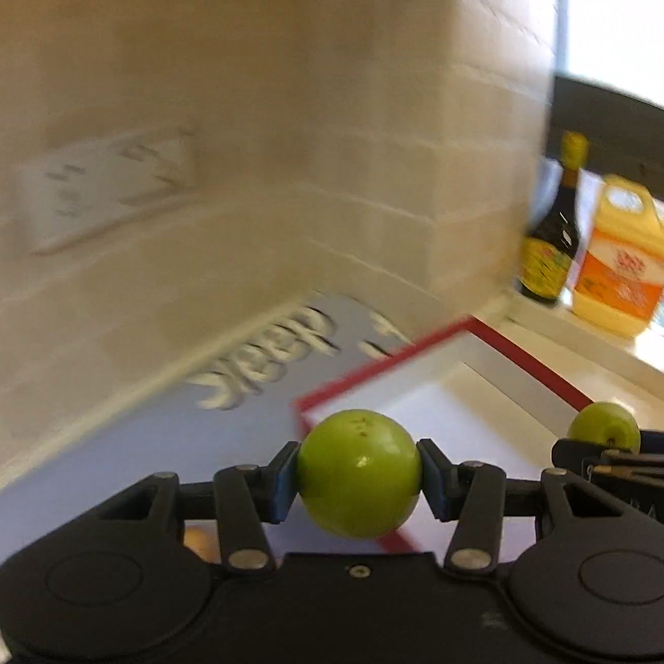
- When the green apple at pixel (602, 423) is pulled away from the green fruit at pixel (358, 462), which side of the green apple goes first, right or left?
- right
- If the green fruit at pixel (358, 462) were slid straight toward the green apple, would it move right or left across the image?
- right
